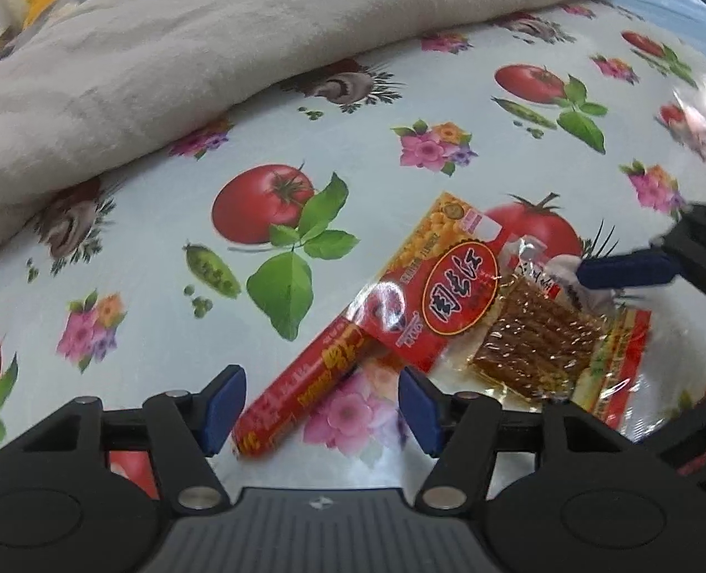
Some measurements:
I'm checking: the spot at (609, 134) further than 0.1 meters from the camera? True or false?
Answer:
true
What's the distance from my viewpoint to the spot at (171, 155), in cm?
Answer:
30.2
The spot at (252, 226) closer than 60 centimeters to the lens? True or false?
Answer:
true
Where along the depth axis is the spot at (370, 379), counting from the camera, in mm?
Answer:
193
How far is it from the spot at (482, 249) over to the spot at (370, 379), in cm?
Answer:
8.8
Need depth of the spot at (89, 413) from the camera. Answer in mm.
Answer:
79
